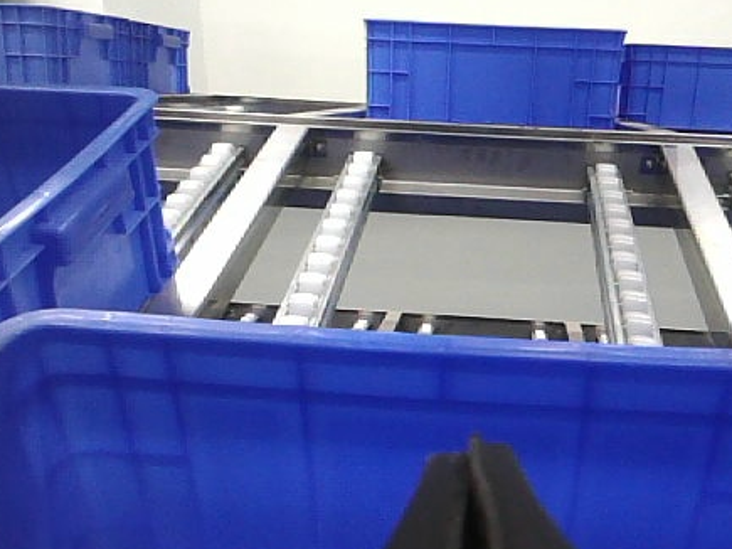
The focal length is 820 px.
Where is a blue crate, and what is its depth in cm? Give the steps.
Location: (443, 73)
Edge pixels: (369, 69), (617, 80)
Size in the image = sqrt((617 - 369)**2 + (80 - 69)**2) = 248 px
Physical size ~ 39.7 cm
Distance = focal length * physical size / size in the image = 820 * 39.7 / 248 = 131.3 cm
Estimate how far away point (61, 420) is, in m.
0.417
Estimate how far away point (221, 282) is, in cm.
72.4
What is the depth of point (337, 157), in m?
1.013
